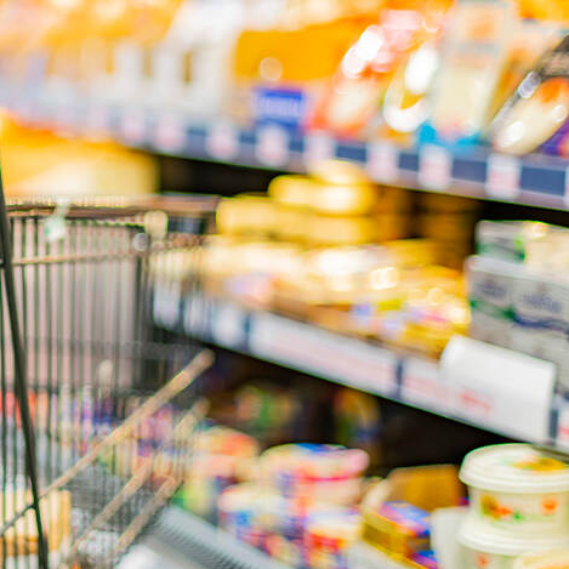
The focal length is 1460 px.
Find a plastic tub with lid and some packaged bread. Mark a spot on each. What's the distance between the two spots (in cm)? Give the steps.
Plastic tub with lid: at (316, 472), depth ≈ 192.5 cm
Packaged bread: at (28, 522), depth ≈ 152.6 cm
Offset across the image ≈ 36.6 cm
Depth offset = 192.5 - 152.6 = 39.9 cm
Total distance = √(offset across the image² + depth offset²) = √(36.6² + 39.9²) = 54.1 cm
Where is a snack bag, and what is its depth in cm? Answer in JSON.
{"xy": [468, 69], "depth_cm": 174.7}
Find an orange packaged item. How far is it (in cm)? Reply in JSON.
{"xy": [380, 58], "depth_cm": 188.5}
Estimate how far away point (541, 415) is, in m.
1.51
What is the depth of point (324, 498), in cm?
191.5
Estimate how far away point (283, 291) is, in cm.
193.4
